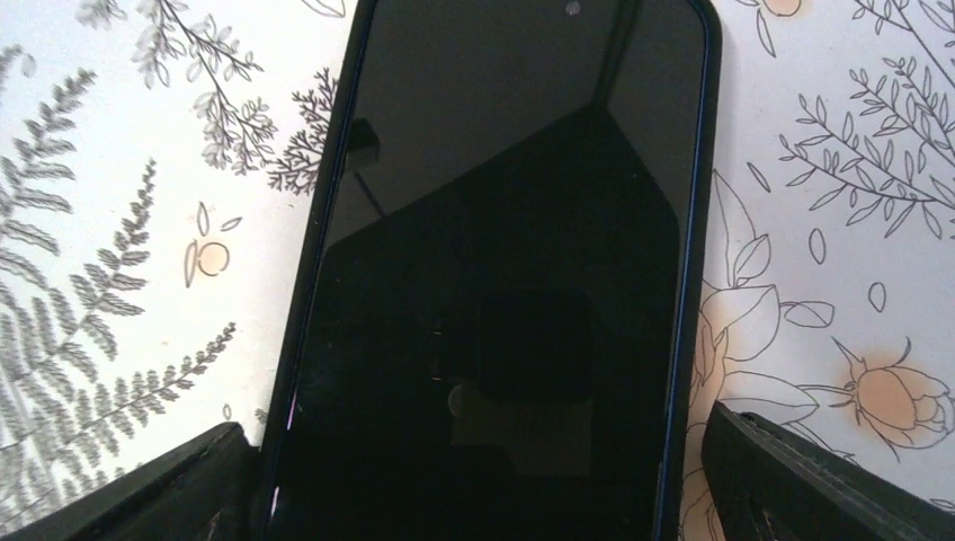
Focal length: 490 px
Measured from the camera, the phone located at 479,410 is 9.6 cm away.
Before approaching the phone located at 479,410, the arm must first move 0.2 cm to the left and 0.6 cm up.
